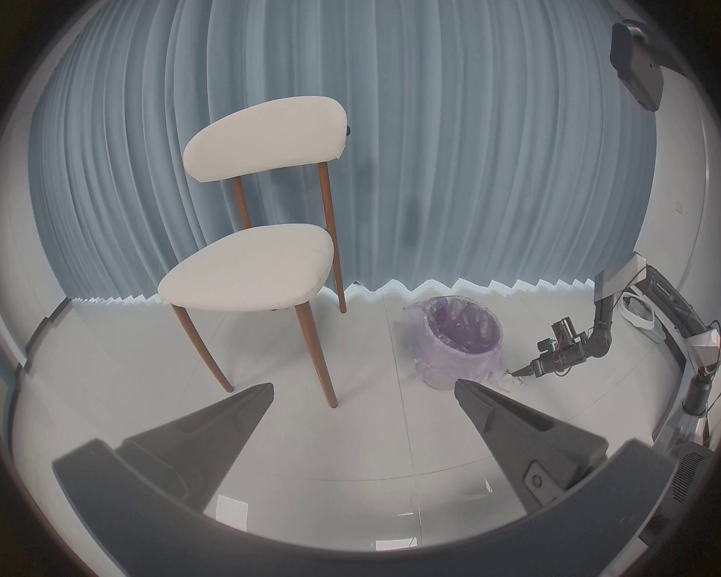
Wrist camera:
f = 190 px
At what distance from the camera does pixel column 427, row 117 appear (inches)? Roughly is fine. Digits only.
20
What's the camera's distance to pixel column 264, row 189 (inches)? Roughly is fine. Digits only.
26
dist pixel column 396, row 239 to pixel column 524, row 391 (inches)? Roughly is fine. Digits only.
32
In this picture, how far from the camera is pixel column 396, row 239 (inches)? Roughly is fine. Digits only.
34
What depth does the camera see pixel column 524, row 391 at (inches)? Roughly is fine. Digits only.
20
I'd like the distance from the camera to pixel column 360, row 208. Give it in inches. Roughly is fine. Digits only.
30
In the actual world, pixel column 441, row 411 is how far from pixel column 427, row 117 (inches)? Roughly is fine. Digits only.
39
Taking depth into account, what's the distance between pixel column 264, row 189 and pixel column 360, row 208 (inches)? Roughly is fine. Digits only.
15
